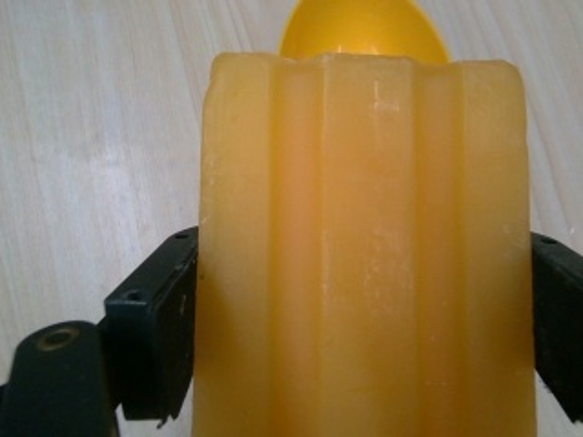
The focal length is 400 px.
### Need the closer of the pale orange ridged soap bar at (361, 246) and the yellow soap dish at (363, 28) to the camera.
The pale orange ridged soap bar.

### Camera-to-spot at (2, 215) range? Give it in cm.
20.4 centimeters.

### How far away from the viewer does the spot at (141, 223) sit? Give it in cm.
20.4 centimeters.

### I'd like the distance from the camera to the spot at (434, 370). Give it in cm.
7.3 centimeters.

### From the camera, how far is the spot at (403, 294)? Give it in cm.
7.3 centimeters.

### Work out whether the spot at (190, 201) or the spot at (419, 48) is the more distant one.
The spot at (190, 201).

